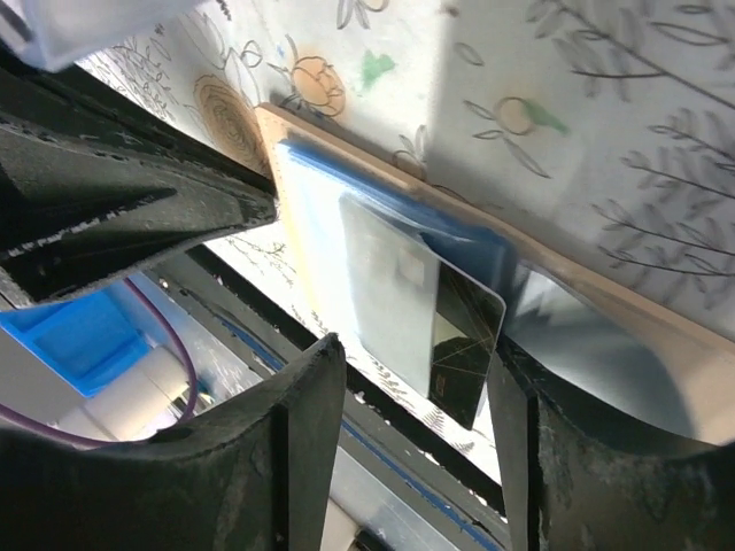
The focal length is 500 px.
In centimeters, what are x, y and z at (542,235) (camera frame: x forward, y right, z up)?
(10.9, 4.0, 0.9)

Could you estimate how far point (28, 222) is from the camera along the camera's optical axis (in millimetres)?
152

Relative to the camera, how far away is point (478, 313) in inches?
5.06

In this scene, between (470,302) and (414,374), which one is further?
(414,374)

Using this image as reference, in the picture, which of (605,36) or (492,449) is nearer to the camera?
(605,36)

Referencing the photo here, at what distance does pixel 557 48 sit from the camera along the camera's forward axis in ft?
0.264

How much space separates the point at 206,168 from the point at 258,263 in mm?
90

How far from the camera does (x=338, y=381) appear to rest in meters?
0.133

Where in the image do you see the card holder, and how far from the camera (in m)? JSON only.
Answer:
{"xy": [311, 212], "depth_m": 0.159}

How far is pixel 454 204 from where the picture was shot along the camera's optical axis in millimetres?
122

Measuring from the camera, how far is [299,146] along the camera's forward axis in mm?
148

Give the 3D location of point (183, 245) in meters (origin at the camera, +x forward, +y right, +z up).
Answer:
(0.177, -0.062, 0.010)

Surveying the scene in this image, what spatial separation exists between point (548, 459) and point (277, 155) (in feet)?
0.386

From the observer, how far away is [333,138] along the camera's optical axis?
0.139m

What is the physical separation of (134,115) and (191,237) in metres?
0.042

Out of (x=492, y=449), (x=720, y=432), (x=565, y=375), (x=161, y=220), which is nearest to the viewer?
(x=720, y=432)

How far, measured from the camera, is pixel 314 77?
5.09 inches

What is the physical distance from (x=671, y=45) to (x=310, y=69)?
86 millimetres
